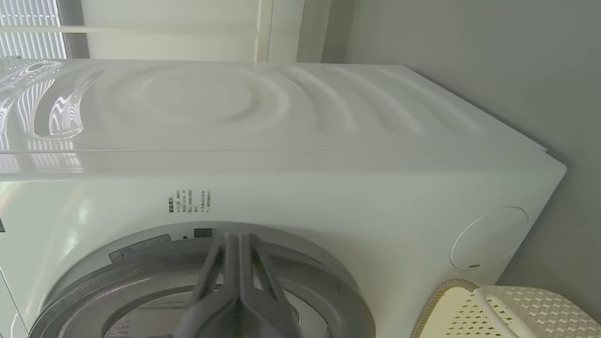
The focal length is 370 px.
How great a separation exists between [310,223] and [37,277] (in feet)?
1.116

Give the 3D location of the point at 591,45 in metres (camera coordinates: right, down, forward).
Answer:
(0.347, -0.146, 0.525)

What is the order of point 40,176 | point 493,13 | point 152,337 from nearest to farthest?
point 40,176 → point 152,337 → point 493,13

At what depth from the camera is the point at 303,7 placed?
1316 mm

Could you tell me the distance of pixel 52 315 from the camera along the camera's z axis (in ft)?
1.204

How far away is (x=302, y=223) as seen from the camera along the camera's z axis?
0.447 metres

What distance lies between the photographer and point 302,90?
2.269 feet

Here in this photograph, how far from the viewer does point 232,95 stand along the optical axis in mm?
624

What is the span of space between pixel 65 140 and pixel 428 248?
48.1 cm

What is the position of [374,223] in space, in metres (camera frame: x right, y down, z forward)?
(0.089, 0.068, 0.476)

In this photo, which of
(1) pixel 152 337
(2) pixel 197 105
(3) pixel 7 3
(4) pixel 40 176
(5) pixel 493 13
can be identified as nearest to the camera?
(4) pixel 40 176

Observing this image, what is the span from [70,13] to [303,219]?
1.178 meters

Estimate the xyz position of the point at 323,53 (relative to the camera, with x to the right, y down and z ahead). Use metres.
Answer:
(0.061, -0.342, 1.191)

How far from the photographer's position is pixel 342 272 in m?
0.457

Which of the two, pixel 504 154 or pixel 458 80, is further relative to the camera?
pixel 458 80

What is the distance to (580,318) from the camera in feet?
1.571

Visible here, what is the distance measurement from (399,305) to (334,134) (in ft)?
0.888

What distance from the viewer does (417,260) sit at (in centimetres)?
52.7

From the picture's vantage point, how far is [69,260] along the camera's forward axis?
0.386 metres

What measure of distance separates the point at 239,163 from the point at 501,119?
451mm

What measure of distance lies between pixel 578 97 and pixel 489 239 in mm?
205

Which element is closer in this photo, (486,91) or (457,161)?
(457,161)

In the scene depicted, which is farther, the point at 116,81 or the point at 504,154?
the point at 116,81
